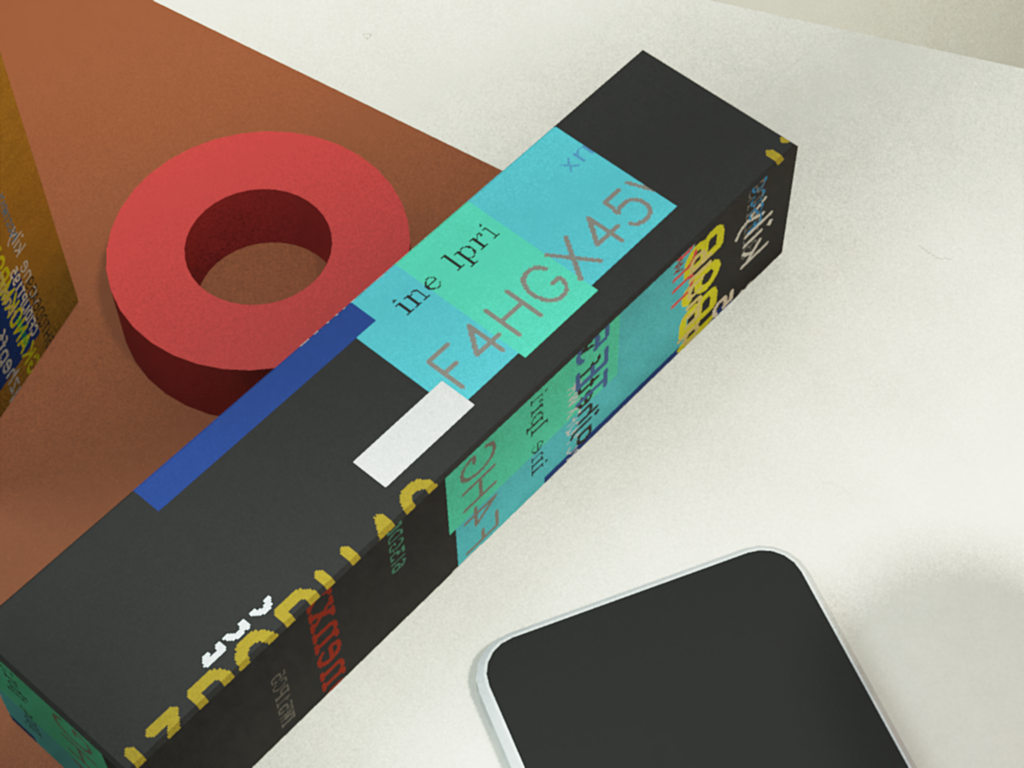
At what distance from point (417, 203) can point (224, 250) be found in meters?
0.046

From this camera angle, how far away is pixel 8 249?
16.60 inches

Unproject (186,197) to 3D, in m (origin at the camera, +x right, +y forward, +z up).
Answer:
(-0.072, 0.453, 0.041)

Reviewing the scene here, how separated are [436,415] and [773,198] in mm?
95

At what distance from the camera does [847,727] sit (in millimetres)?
391

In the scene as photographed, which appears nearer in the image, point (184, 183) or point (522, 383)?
point (522, 383)

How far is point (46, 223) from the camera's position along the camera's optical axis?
43.4cm

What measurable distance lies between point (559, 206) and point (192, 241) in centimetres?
8.4

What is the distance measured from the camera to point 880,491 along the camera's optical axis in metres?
0.430

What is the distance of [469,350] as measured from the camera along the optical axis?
0.405 meters

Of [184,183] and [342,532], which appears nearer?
[342,532]

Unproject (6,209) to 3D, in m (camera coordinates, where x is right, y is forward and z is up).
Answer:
(-0.102, 0.416, 0.035)

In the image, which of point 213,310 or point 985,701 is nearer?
point 985,701

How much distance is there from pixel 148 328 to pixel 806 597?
147mm

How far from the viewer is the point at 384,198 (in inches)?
17.79

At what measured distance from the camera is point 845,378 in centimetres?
44.7

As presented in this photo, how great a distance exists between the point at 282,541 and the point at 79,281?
0.370ft

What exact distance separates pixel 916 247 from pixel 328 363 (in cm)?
14.5

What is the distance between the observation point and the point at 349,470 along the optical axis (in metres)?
0.389

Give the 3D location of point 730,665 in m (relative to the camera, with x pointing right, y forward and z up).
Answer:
(0.042, 0.399, -0.055)

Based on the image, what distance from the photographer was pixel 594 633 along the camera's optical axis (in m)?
0.403
